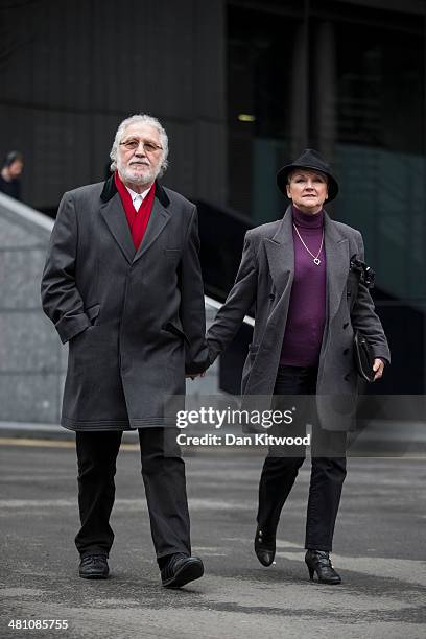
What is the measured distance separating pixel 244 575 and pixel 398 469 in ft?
30.4

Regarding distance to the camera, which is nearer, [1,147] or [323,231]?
[323,231]

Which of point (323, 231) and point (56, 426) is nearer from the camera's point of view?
point (323, 231)

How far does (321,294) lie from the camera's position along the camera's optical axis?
1025 centimetres

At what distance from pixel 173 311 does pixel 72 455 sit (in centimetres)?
1082

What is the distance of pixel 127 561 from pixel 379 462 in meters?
9.98

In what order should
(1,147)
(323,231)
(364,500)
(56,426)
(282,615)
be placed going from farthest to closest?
(1,147)
(56,426)
(364,500)
(323,231)
(282,615)

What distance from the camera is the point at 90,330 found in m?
9.91

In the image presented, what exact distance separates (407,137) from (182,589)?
24916 mm

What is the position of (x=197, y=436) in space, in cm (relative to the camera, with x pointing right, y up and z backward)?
(-7, -52, -1013)

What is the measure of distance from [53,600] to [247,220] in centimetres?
2379

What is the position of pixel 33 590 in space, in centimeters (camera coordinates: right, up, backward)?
(-74, -112, -946)

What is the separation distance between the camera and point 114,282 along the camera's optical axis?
32.4 ft

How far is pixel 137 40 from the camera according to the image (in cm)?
3262

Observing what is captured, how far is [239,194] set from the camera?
32.9 m

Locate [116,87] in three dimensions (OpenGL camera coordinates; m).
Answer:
(-1.37, 3.29, -32.42)

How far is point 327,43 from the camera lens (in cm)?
3389

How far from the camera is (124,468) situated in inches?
742

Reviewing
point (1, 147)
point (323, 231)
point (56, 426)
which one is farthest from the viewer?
point (1, 147)

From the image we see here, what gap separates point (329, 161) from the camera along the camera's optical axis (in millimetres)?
33601

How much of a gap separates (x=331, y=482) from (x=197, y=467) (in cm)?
903

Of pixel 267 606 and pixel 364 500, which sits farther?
pixel 364 500

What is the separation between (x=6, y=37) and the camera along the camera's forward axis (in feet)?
104
